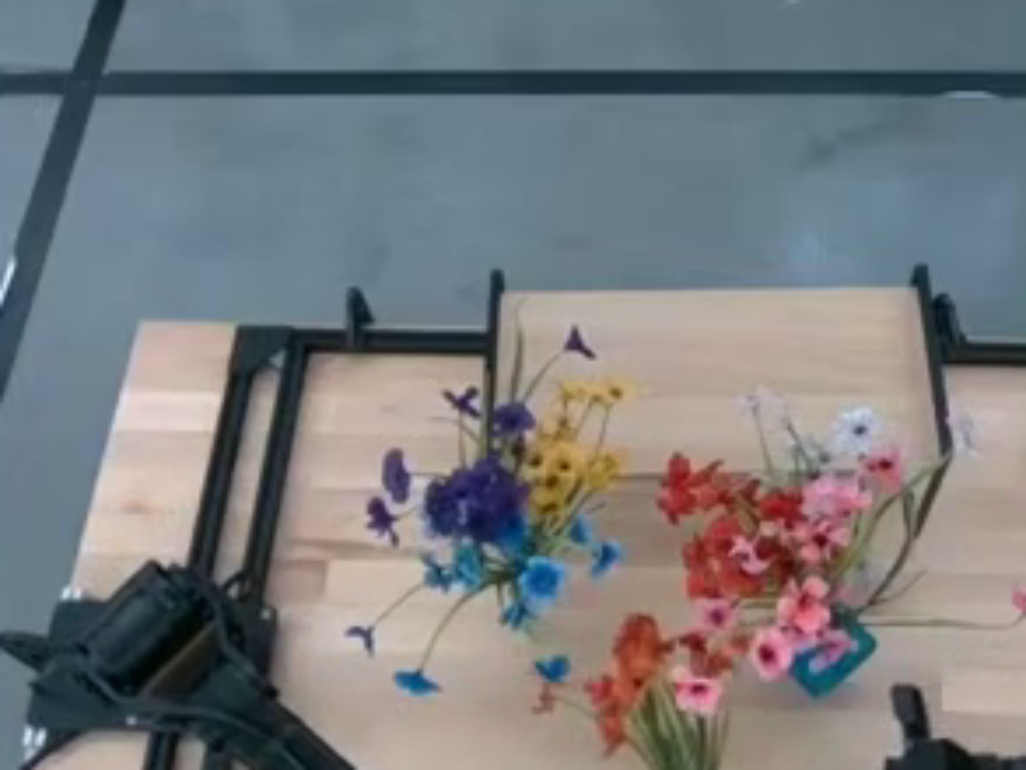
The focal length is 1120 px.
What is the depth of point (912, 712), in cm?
83.2
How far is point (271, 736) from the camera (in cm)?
65.7
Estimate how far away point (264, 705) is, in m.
0.655
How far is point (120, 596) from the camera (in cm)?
67.7
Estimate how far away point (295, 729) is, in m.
0.663
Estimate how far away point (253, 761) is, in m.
0.652
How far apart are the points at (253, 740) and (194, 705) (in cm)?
3.9
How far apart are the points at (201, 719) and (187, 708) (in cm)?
1.1
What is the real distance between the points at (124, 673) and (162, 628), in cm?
3.4
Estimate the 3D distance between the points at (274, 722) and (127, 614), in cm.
11.3
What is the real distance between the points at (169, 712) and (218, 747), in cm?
3.5
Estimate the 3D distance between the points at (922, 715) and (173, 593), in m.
0.524
